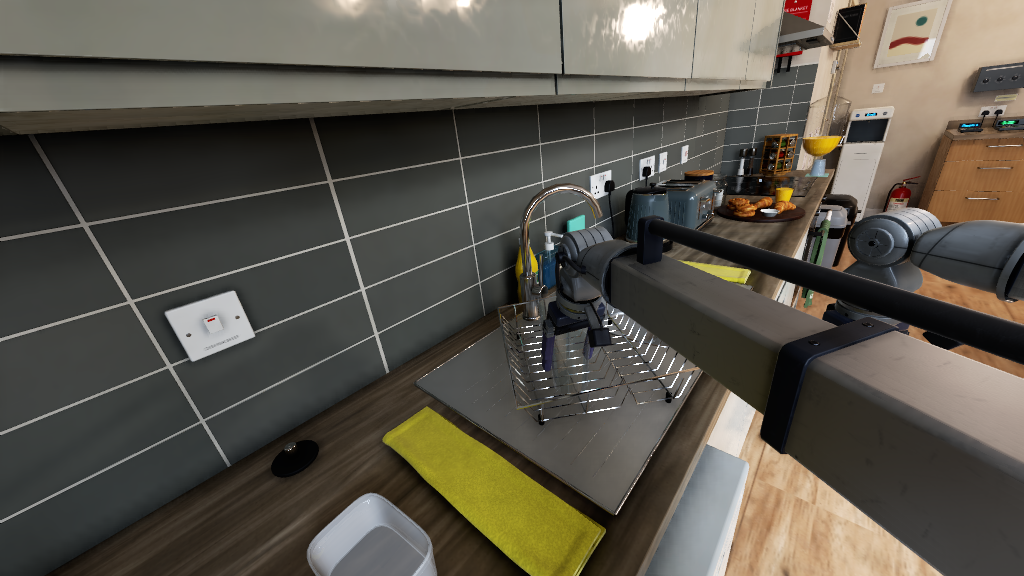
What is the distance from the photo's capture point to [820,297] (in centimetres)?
268.1

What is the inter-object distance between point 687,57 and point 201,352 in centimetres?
121.3

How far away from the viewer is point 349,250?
2.274 feet

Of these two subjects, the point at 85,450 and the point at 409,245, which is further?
the point at 409,245

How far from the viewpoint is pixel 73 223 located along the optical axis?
0.436m

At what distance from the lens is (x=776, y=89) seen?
2.294 meters

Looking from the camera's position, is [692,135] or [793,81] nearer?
[692,135]

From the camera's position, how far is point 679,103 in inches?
68.57

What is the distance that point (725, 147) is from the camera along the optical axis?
2.460m

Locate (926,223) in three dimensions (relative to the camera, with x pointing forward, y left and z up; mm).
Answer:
(392, -451, 70)

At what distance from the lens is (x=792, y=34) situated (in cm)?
161.2

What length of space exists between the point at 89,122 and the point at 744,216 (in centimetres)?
187.2

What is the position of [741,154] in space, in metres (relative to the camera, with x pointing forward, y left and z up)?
(2.415, -1.541, 0.897)

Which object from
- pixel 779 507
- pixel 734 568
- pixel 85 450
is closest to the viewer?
pixel 85 450

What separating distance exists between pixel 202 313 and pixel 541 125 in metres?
0.892

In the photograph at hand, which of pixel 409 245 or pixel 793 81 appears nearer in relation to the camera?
pixel 409 245

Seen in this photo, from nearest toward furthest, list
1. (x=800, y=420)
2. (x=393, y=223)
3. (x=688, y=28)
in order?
(x=800, y=420) < (x=393, y=223) < (x=688, y=28)

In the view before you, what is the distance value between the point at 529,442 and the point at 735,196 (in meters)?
1.982

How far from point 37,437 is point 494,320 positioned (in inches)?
30.29

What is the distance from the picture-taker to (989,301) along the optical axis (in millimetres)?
2407

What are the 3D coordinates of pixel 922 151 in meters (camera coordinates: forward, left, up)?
(3.718, -4.245, 1.412)

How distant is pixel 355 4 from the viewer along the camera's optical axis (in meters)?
0.334

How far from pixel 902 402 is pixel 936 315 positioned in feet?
0.137
